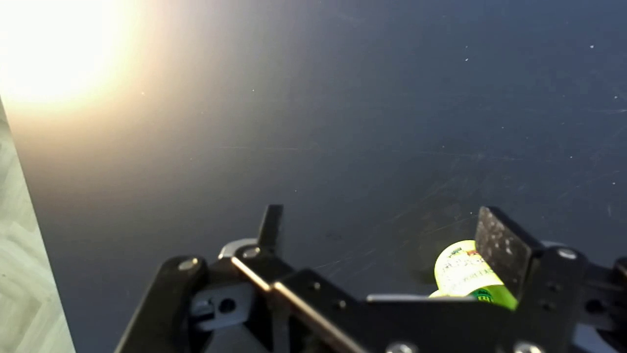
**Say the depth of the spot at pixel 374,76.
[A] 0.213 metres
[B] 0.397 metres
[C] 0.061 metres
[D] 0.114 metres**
B

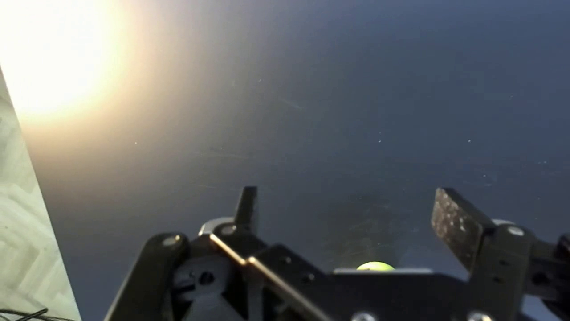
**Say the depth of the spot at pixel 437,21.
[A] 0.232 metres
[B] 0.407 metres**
B

